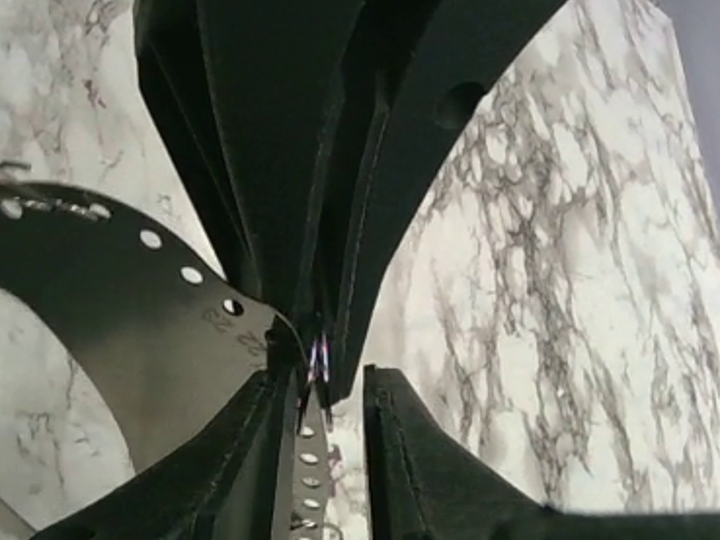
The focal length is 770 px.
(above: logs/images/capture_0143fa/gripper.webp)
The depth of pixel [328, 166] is 133 mm.
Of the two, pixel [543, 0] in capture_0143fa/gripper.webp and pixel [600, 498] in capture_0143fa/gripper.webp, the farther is pixel [600, 498] in capture_0143fa/gripper.webp.
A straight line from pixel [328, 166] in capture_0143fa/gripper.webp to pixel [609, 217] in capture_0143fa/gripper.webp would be 524 mm long.
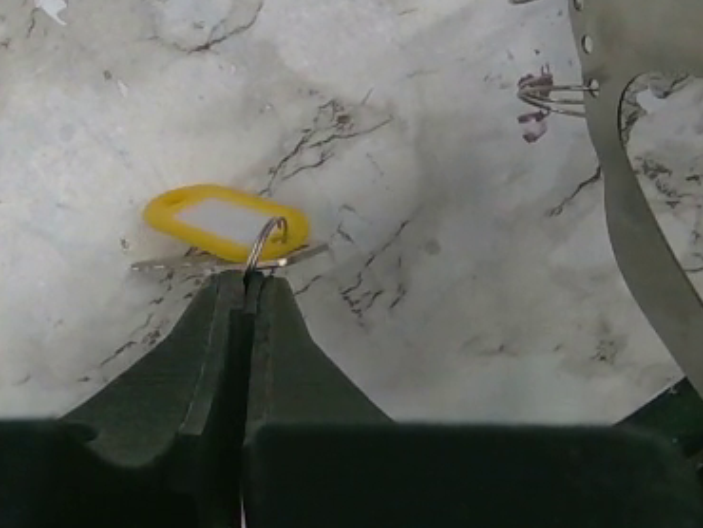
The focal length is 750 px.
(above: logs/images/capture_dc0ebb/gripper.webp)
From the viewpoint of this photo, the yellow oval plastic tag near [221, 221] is 183 mm away.
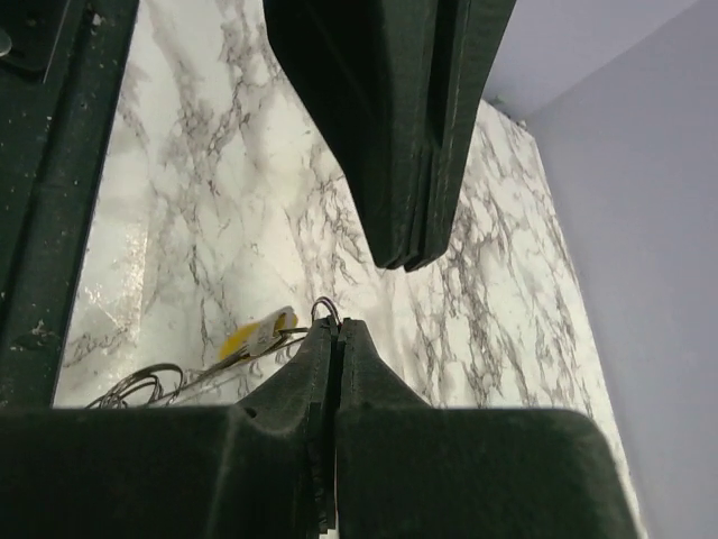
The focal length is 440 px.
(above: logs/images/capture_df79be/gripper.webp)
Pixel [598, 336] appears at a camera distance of 710 mm.
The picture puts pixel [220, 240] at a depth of 333 mm.
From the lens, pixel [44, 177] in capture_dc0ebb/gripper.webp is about 181 mm away.
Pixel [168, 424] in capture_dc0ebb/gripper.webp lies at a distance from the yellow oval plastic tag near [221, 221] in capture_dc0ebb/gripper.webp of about 109 mm.
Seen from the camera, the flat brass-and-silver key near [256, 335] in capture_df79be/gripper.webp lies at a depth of 312 mm.
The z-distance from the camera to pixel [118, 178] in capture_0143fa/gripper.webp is 334 mm.
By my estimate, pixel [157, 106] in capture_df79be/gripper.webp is 341 mm from the camera.
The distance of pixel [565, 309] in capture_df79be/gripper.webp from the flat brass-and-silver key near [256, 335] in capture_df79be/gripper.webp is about 534 mm.
